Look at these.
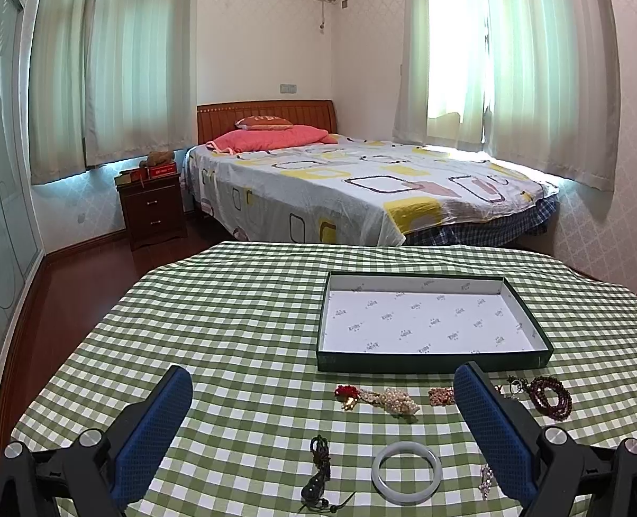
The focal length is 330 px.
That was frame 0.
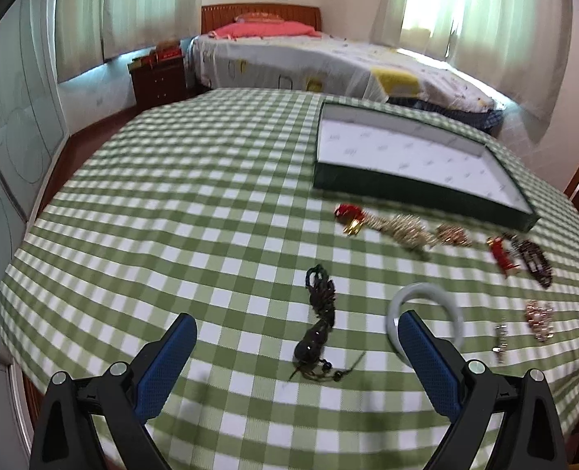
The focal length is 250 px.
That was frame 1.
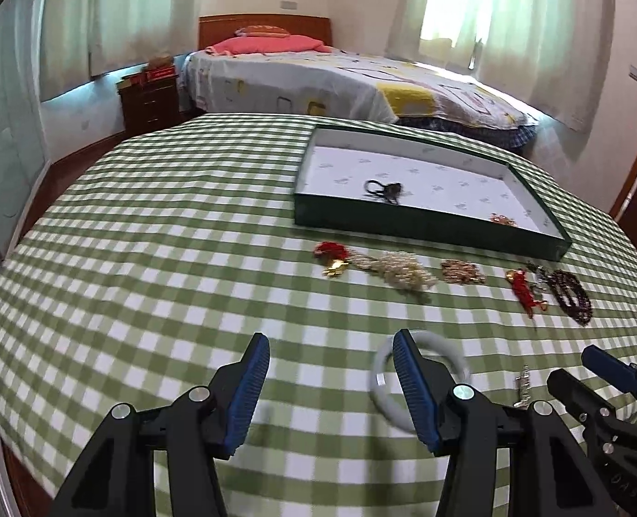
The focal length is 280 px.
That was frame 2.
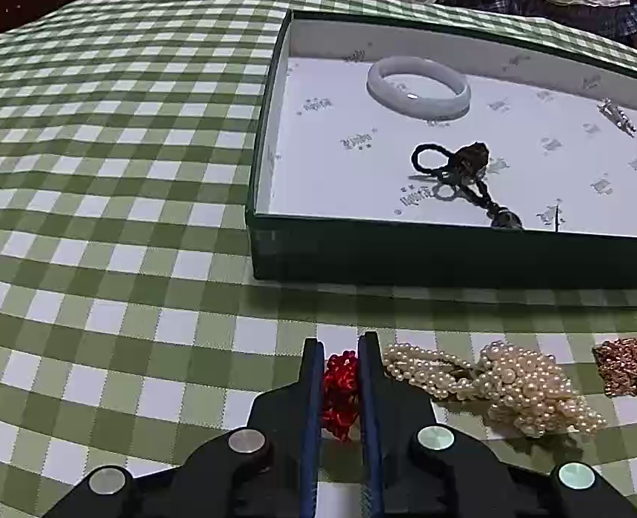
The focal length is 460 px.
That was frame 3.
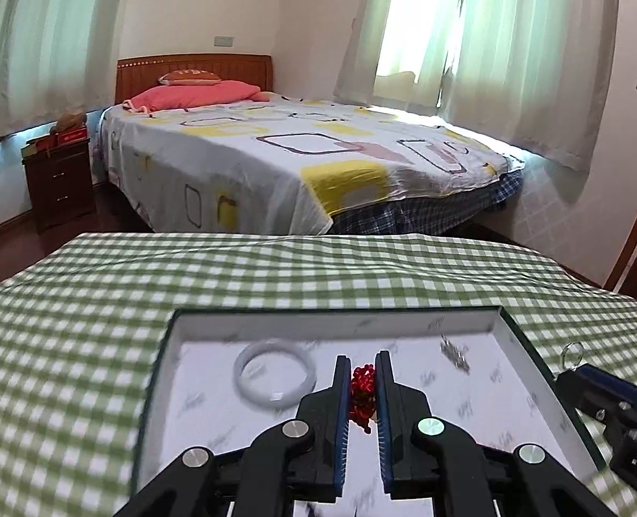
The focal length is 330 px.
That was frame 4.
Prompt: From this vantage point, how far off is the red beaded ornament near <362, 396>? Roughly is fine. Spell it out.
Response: One hundred fifteen millimetres

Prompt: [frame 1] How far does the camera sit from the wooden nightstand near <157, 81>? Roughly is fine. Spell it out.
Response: One thousand five hundred forty-nine millimetres

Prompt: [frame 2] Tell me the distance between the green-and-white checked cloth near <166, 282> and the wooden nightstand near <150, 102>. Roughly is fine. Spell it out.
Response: Two thousand one hundred one millimetres

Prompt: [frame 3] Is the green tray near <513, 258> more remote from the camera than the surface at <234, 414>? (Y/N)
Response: Y

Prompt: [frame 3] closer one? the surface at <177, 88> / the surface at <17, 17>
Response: The surface at <177, 88>

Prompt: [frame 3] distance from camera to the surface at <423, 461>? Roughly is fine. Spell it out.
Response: Seventy-one millimetres

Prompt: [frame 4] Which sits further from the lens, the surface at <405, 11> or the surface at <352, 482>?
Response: The surface at <405, 11>

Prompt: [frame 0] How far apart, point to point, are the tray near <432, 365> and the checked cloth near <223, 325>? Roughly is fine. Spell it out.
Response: Three hundred fourteen millimetres

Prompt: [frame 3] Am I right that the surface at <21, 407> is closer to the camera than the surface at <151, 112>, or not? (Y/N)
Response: Y

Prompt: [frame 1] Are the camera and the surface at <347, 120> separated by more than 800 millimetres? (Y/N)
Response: N

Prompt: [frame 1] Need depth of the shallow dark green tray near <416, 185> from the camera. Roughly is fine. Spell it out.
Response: Two hundred thirty-five millimetres

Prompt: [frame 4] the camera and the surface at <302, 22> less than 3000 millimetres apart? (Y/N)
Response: Y

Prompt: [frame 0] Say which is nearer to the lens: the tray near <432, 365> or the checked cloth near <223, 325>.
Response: The tray

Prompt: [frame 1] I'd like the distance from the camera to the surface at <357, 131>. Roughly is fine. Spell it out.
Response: Three hundred seventy-five millimetres

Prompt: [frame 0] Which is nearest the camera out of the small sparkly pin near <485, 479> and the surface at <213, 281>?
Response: The small sparkly pin near <485, 479>

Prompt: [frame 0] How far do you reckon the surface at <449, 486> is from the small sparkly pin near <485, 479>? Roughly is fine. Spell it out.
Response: Thirty-nine millimetres

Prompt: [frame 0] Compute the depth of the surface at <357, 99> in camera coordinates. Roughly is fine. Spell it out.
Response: Two thousand seven hundred forty-seven millimetres

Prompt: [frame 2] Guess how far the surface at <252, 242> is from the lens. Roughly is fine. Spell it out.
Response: Two hundred forty-six millimetres

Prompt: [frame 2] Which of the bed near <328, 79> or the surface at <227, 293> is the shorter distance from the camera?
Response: The surface at <227, 293>

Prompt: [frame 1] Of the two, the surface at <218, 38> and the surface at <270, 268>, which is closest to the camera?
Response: The surface at <270, 268>

